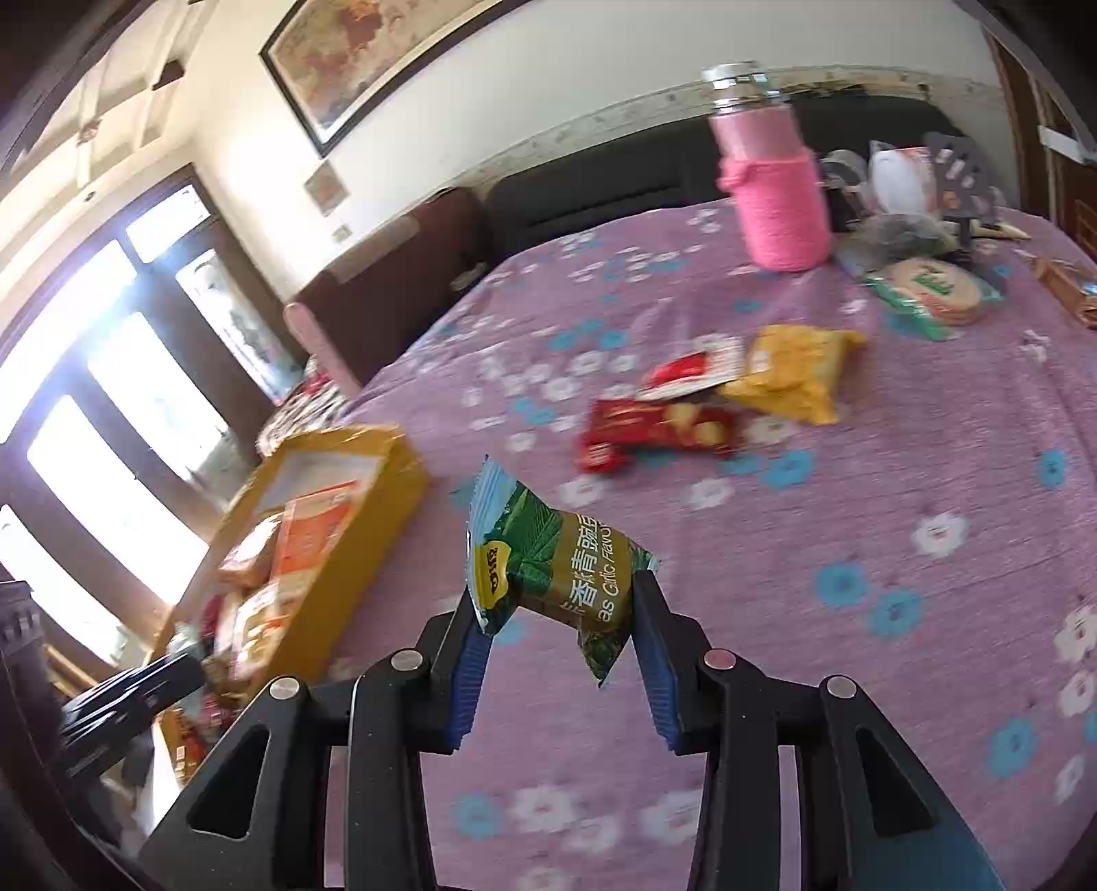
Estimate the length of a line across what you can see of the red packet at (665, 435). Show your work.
Actual span ≈ 8.6 cm
Edges: (581, 435), (738, 435)
Span in the image = 738 - 581 = 157 px
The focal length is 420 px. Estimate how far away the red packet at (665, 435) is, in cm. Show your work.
Distance from the camera = focal length * actual span / span in the image = 420 * 8.6 / 157 = 23.0 cm
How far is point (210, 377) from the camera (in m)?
2.179
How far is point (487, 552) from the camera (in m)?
0.104
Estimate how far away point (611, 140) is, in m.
1.146
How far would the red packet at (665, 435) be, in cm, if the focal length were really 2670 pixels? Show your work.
Distance from the camera = focal length * actual span / span in the image = 2670 * 8.6 / 157 = 146.3 cm
